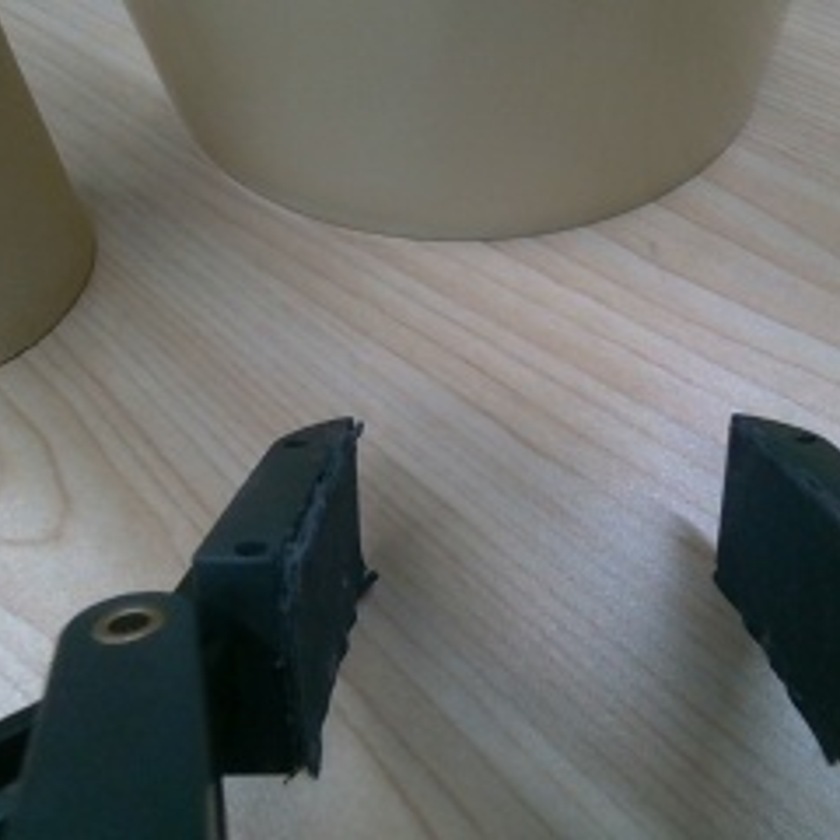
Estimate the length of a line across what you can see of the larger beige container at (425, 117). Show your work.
Physical span ≈ 10.9 cm
Edges: (187, 119), (743, 119)
Span in the image = 743 - 187 = 556 px
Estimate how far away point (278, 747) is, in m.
0.067
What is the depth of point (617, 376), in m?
0.127
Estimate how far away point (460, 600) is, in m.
0.107
